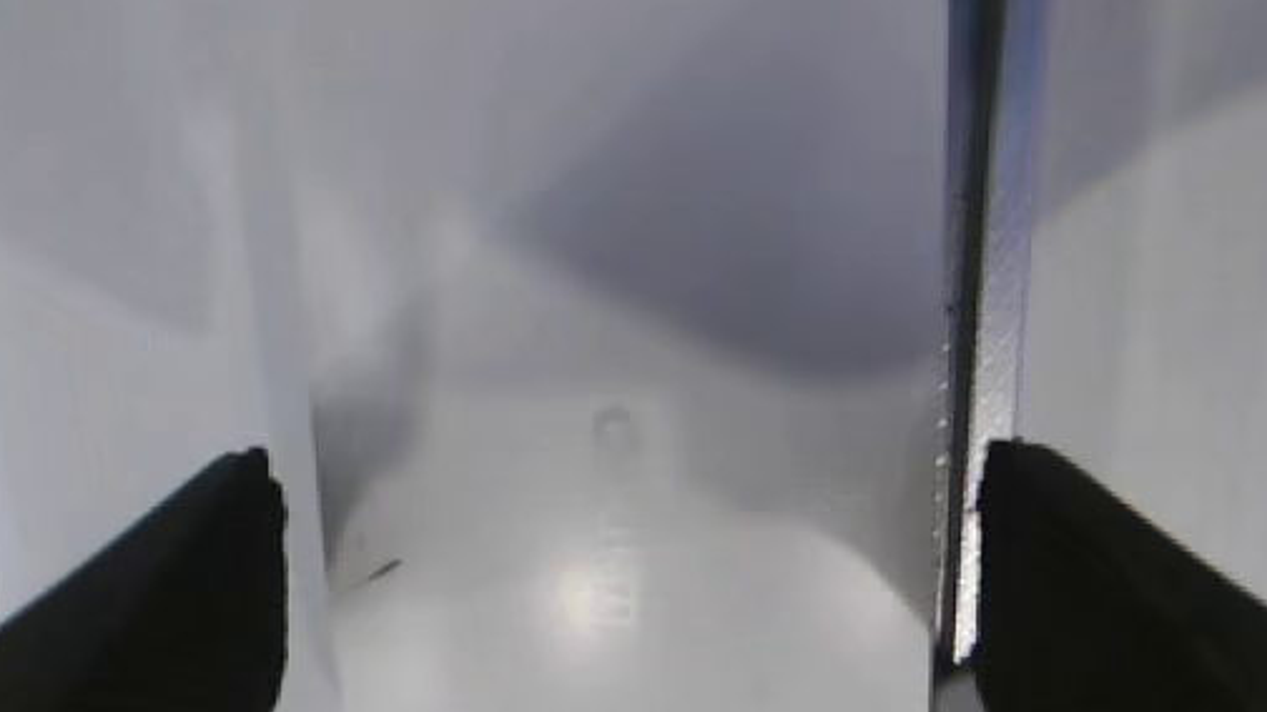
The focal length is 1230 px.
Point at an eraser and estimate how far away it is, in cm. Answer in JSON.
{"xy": [625, 339], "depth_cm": 11.9}
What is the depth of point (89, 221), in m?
0.163
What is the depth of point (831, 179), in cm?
11.5
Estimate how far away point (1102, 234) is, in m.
0.160
